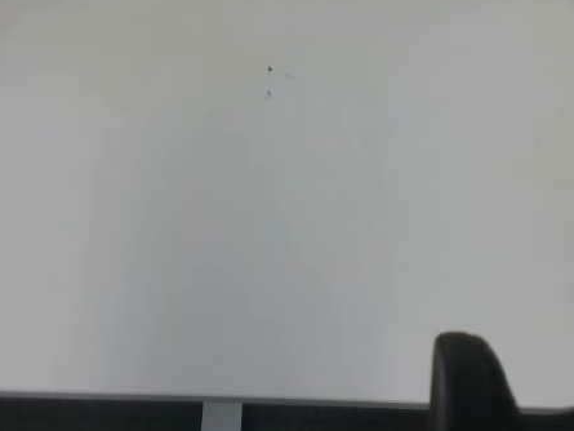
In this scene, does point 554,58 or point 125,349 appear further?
point 554,58

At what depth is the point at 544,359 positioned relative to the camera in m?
0.484

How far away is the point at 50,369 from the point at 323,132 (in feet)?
0.788

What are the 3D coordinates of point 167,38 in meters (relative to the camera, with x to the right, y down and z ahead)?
(-0.091, -0.135, 0.600)

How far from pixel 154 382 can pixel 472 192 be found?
0.243 metres

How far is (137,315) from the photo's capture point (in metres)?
0.506

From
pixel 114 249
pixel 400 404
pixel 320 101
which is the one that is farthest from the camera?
pixel 320 101

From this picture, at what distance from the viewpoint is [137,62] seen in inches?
23.25

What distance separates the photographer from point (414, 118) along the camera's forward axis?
561mm

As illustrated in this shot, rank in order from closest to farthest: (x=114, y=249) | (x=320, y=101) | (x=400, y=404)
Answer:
1. (x=400, y=404)
2. (x=114, y=249)
3. (x=320, y=101)

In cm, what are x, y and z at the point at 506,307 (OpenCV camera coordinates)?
(13.8, 5.8, 49.9)

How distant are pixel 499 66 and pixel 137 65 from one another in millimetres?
267

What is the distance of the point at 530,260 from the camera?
0.512 m

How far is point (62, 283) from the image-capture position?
51.7 centimetres

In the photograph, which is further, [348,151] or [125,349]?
[348,151]

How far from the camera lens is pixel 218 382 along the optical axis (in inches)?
19.13

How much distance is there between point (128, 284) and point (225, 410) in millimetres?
923

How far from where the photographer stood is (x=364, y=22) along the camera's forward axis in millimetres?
599

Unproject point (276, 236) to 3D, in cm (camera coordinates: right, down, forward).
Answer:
(-0.7, 1.4, 52.6)

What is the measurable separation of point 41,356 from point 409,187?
26.2 cm

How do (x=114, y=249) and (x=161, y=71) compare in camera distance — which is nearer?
(x=114, y=249)

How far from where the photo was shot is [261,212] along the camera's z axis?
0.534m

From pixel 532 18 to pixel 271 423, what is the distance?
38.68 inches
